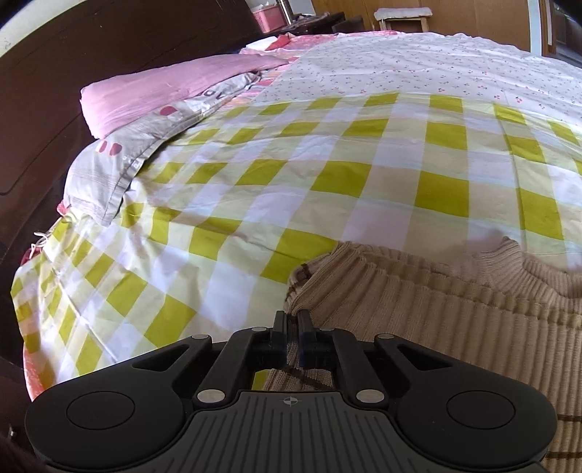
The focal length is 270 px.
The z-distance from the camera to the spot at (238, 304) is 9.4 inches.
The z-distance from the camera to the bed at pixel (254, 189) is 12.6 inches.
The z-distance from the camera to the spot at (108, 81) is 22.4 inches.
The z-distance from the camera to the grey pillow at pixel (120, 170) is 17.7 inches.
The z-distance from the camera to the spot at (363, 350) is 3.2 inches.
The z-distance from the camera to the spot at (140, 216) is 15.5 inches.
